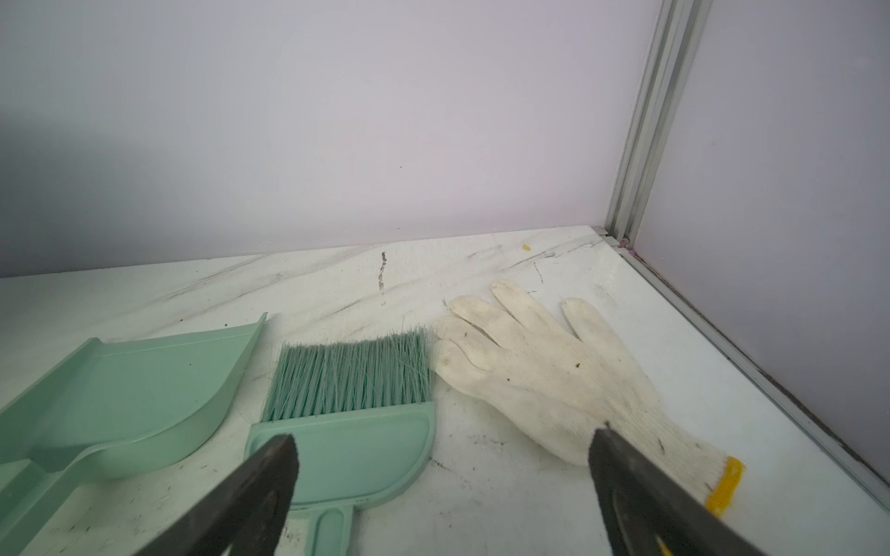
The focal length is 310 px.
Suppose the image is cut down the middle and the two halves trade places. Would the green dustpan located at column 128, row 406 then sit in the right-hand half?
yes
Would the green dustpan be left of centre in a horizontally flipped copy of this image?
no
